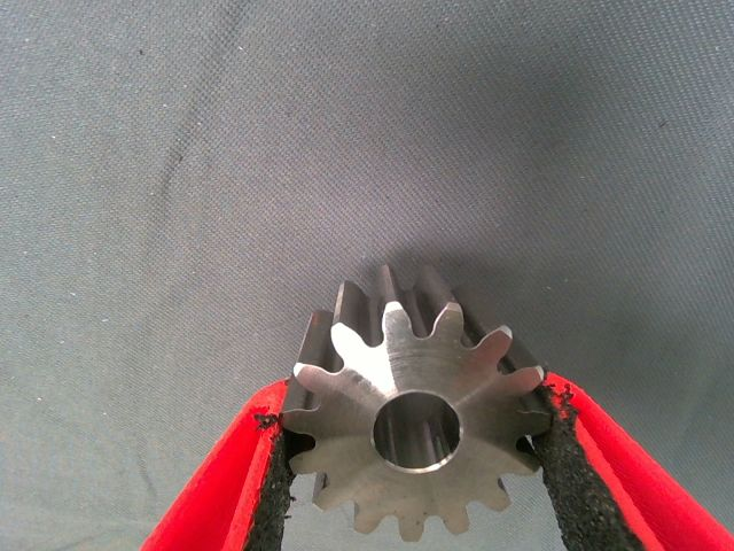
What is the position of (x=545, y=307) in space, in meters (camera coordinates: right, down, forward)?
(0.051, 0.011, 0.132)

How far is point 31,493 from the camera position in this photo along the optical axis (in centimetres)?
17.1

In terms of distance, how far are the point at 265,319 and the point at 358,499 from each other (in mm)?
68

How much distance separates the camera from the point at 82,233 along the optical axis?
4.79 inches

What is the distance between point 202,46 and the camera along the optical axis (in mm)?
100

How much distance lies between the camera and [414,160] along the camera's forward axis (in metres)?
0.11

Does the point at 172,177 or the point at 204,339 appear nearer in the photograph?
the point at 172,177

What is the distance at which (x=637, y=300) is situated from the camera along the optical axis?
0.13 meters

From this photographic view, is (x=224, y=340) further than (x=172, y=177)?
Yes

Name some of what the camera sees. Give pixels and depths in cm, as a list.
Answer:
- larger gear (390, 356): 7.4 cm

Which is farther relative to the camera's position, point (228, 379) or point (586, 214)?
point (228, 379)

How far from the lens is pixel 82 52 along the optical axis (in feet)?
0.33

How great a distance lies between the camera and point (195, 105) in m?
0.11

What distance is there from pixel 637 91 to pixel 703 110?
1.8 centimetres

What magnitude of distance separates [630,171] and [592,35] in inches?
1.41

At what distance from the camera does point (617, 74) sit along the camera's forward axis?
0.337 feet

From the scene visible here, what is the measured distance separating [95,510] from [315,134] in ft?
0.57

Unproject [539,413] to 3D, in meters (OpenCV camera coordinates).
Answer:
(0.029, 0.026, 0.078)
